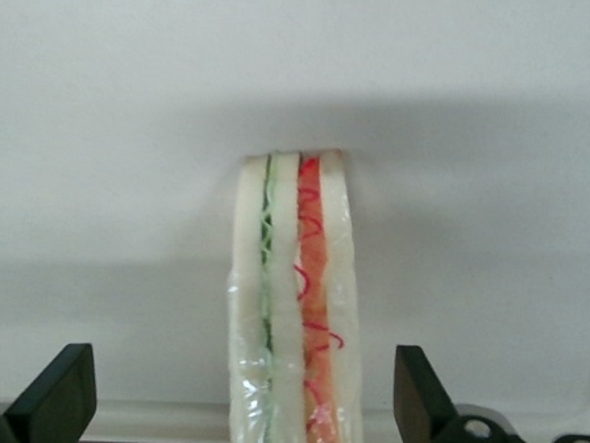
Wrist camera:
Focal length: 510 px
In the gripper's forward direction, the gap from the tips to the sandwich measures 0.032 m.
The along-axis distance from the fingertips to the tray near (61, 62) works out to 0.081 m.
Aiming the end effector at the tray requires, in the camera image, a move up.
